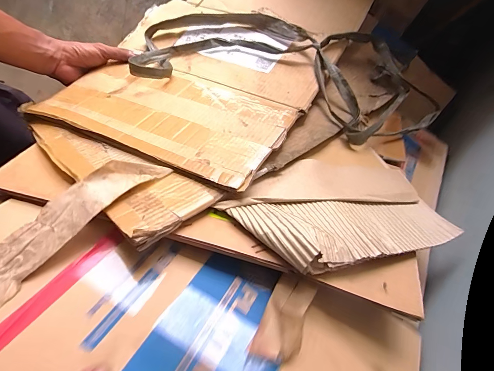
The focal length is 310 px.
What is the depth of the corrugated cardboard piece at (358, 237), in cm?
34.1
